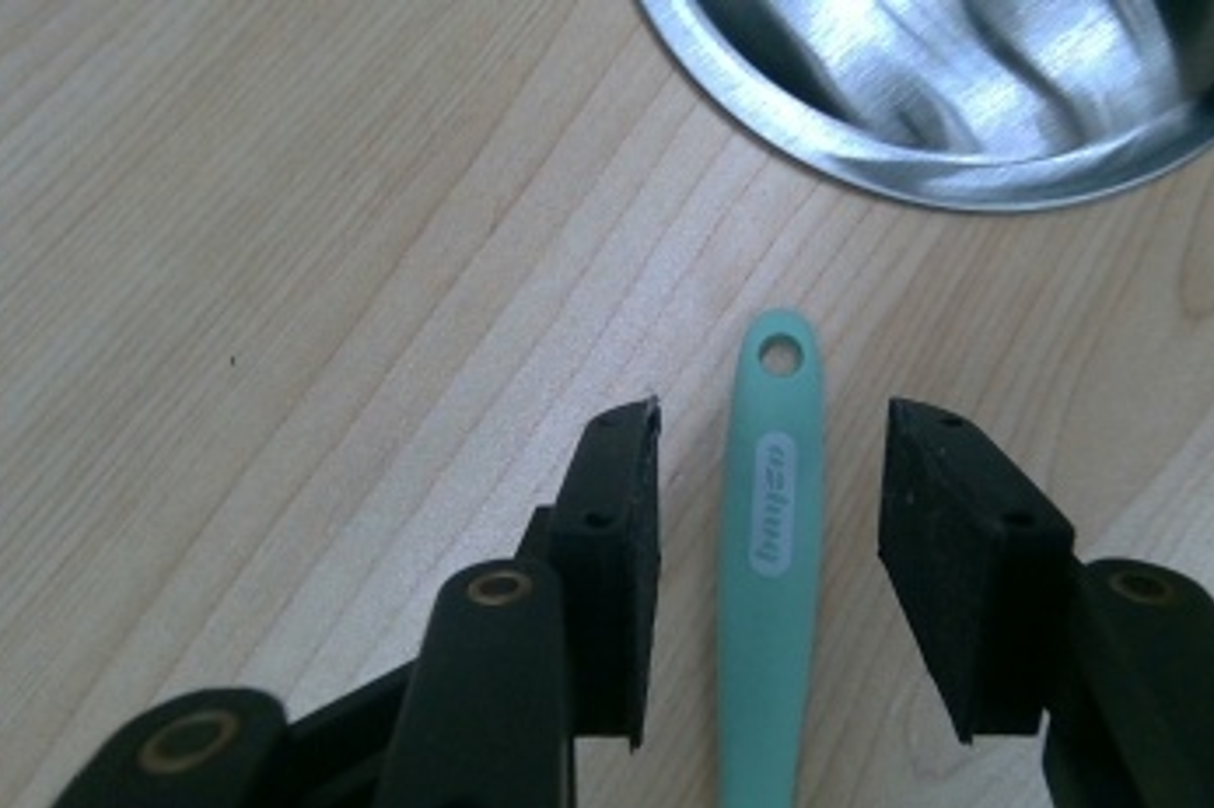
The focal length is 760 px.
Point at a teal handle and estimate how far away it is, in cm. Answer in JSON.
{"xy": [767, 578], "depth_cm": 12.8}
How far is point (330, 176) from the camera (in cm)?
14.4
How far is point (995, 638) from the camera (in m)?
0.072
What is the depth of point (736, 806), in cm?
12.7
